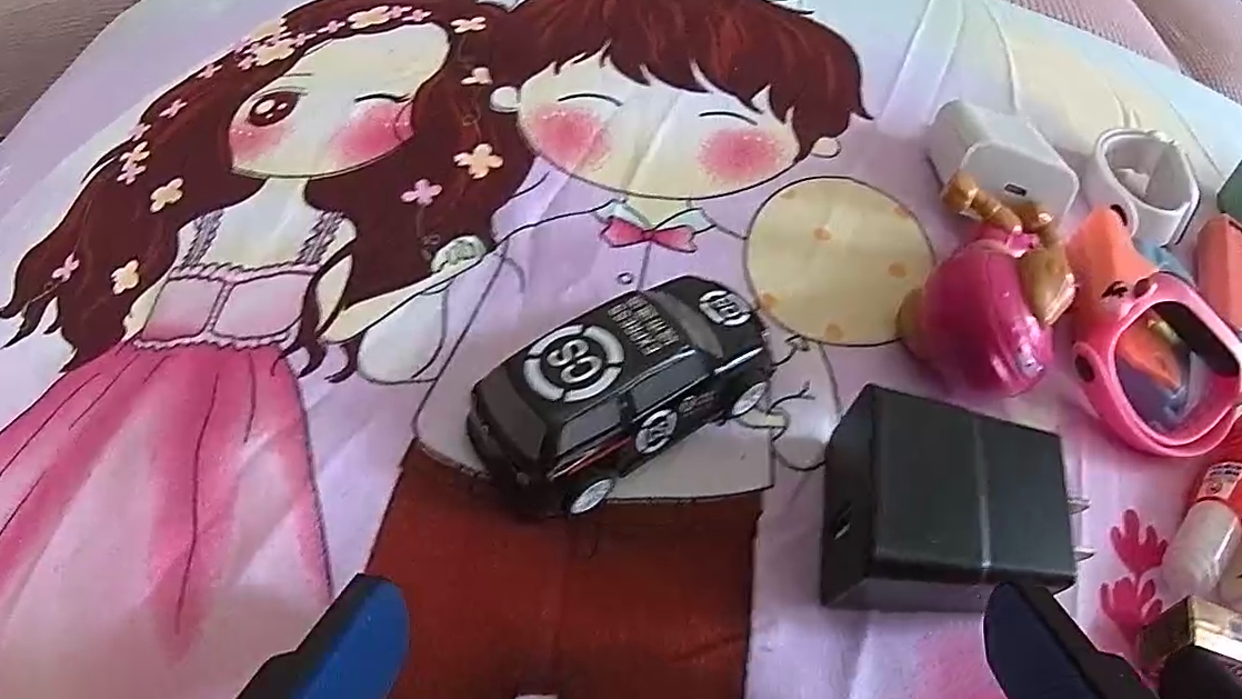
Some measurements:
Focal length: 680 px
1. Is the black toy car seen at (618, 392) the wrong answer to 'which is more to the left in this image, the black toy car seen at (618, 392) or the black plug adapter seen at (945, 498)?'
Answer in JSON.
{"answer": "no"}
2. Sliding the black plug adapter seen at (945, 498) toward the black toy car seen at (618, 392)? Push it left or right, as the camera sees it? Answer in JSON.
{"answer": "left"}
